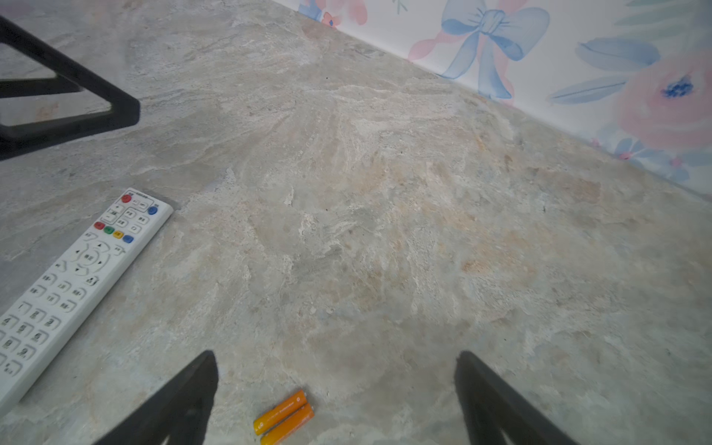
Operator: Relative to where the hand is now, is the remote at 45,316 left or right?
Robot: Left, no doubt.
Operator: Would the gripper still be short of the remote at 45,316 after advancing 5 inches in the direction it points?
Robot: nope
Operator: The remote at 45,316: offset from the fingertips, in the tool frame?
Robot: Go 9.1 inches left, 2.6 inches down and 3.5 inches forward.
